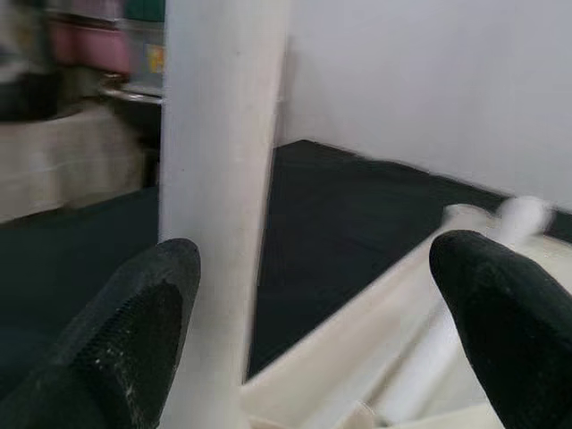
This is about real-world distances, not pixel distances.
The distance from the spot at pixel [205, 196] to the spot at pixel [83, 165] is 960 millimeters.
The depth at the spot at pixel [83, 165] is 917 millimeters.
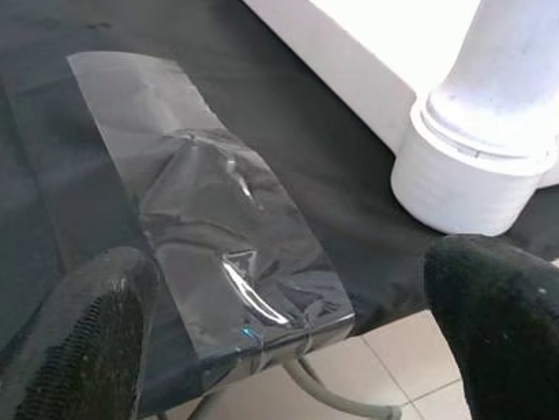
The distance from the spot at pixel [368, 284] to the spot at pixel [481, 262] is 102 millimeters.
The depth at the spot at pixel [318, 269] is 189 millimeters.
